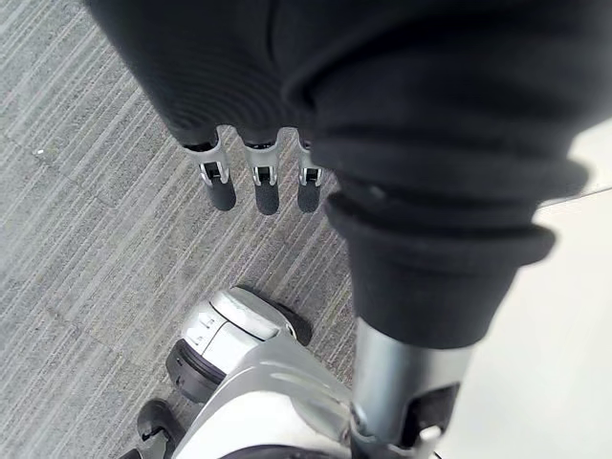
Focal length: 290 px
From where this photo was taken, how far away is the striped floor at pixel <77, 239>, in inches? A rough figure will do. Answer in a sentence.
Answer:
From the look of it, the striped floor at pixel <77, 239> is 21 inches from the camera.
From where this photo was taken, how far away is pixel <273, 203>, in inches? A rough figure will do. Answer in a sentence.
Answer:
From the look of it, pixel <273, 203> is 8 inches from the camera.
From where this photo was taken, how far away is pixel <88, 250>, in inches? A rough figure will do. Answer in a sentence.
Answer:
From the look of it, pixel <88, 250> is 21 inches from the camera.
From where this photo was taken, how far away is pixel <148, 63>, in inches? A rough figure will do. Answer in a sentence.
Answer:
From the look of it, pixel <148, 63> is 3 inches from the camera.
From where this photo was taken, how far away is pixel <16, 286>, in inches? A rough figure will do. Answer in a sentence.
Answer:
From the look of it, pixel <16, 286> is 20 inches from the camera.
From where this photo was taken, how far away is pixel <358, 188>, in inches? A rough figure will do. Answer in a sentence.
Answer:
From the look of it, pixel <358, 188> is 3 inches from the camera.
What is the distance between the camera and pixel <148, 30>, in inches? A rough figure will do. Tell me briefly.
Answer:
Pixel <148, 30> has a depth from the camera of 2 inches.
